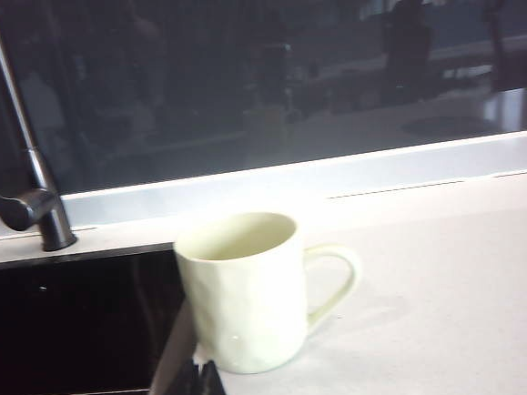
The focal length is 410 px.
Given the mug, is the faucet left or right of it in the image?
=> left
To end up at the faucet, does the mug have to move farther from the camera or closer to it?
=> farther
In the robot's view, is the mug wider than 2.4 in? Yes or no?
=> yes
